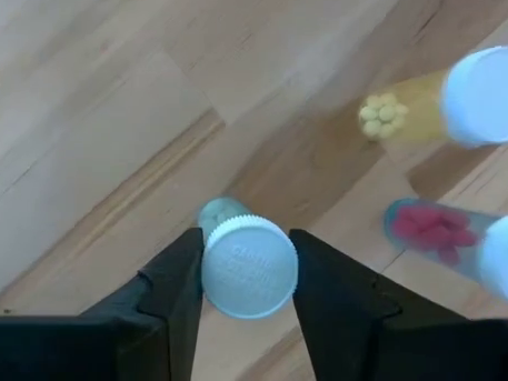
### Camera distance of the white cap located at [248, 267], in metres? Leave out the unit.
0.085

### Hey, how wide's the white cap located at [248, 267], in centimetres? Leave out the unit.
2.3

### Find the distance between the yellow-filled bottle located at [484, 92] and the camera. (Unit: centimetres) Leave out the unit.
9.5

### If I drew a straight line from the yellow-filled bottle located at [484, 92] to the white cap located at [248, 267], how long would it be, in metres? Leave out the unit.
0.078

